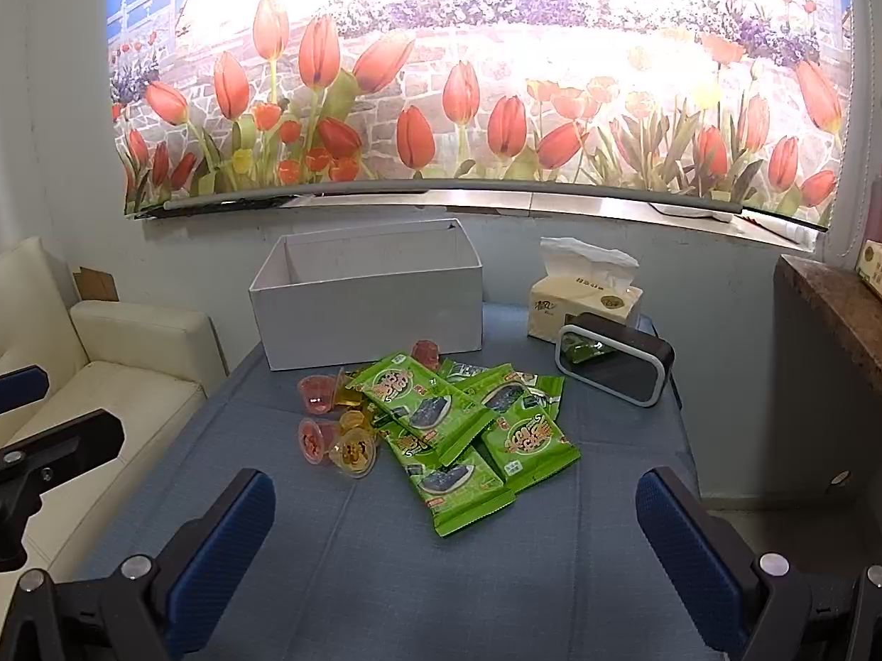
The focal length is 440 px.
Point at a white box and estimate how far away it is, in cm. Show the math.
Location: (334, 297)
Edges: (253, 306), (481, 281)
Apparent size = sqrt((481 - 253)^2 + (306 - 281)^2) = 229 px
Physical size ≈ 28.2 cm
Depth = focal length * physical size / apparent size = 440 * 28.2 / 229 = 54.2 cm
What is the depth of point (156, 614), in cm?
5.4
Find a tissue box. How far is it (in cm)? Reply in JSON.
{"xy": [555, 297], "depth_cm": 54.8}
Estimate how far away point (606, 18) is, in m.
0.47
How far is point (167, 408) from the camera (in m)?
0.88
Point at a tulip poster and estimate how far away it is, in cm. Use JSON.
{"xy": [626, 24], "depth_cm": 46.5}
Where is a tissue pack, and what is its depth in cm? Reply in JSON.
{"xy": [586, 277], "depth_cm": 55.1}
